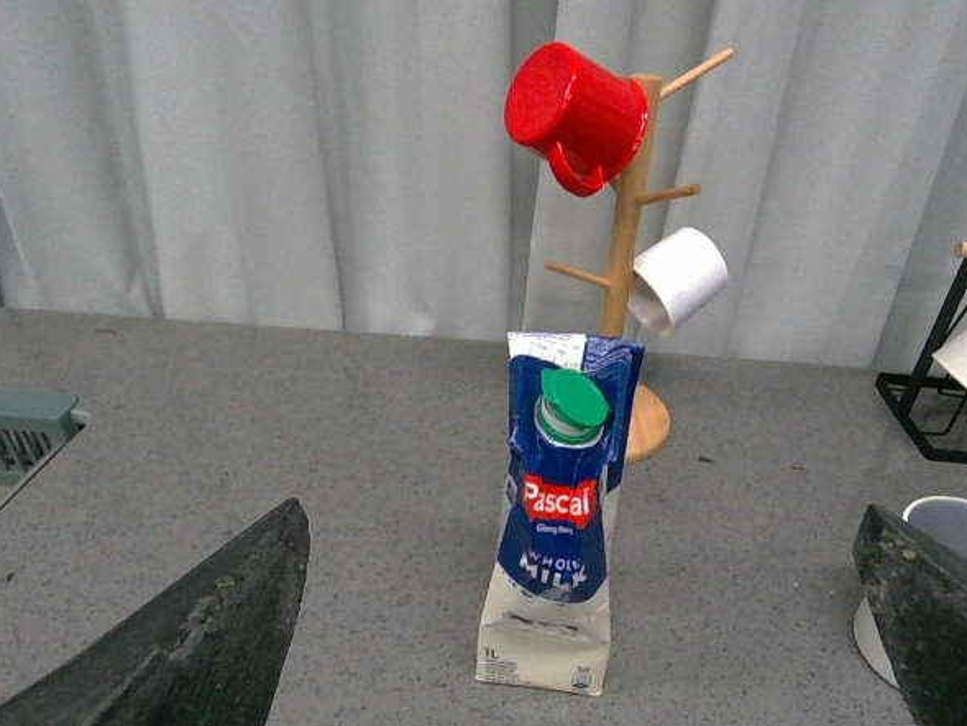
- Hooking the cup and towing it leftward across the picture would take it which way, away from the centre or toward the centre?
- toward the centre
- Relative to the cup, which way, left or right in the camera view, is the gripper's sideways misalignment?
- left
